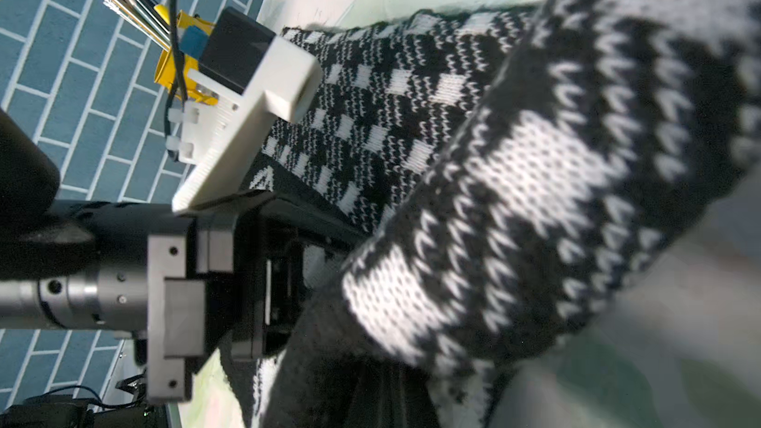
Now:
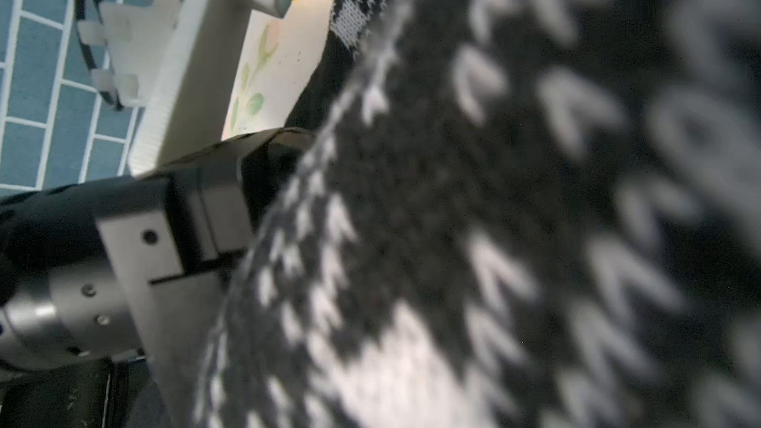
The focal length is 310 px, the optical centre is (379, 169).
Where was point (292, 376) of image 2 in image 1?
moved
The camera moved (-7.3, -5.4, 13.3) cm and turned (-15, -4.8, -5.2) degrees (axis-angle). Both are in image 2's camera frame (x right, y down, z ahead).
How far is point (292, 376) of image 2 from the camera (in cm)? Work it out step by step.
Same point in image 1: it moved, so can't triangulate
Depth by eye ≈ 4.7 cm
